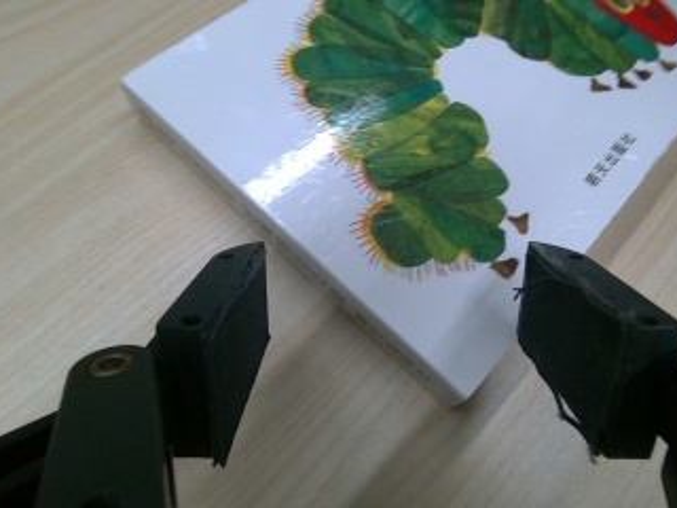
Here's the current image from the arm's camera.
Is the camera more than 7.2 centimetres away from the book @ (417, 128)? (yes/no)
Yes.
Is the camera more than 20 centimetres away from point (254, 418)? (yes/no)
No.
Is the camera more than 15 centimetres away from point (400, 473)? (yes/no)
No.
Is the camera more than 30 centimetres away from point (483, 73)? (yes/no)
No.
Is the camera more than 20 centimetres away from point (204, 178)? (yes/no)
No.
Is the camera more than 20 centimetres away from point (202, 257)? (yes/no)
No.
